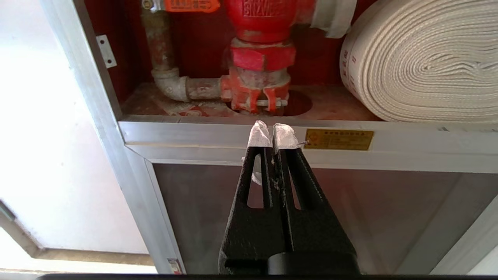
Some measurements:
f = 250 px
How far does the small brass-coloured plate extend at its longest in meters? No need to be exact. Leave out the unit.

0.09

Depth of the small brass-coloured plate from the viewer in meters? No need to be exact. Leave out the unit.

0.35

